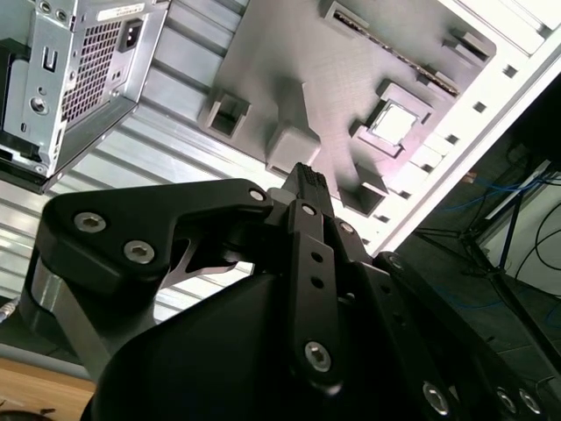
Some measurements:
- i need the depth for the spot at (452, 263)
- Approximately 1.60 meters.
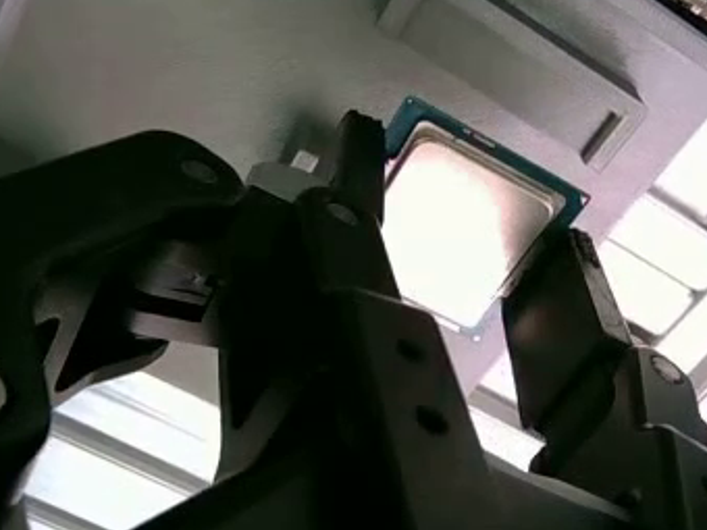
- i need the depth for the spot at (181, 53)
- Approximately 0.18 meters.
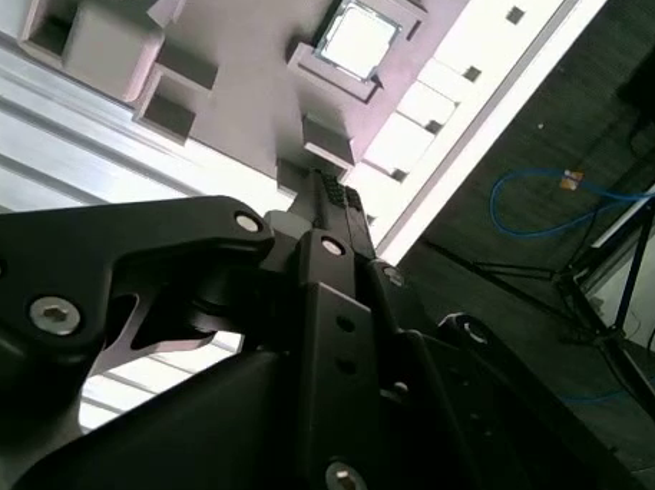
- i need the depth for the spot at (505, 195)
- Approximately 1.40 meters.
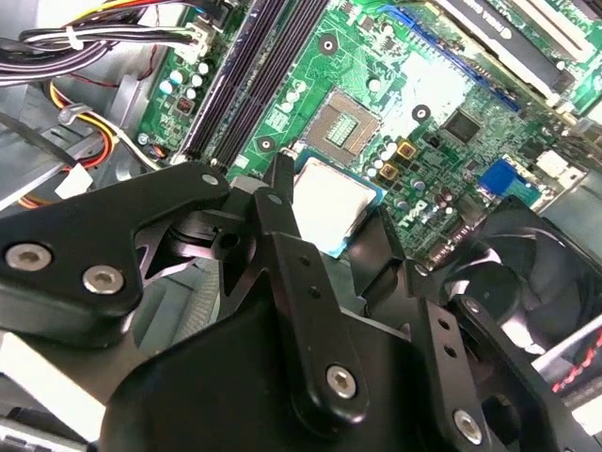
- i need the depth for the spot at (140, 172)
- Approximately 0.28 meters.
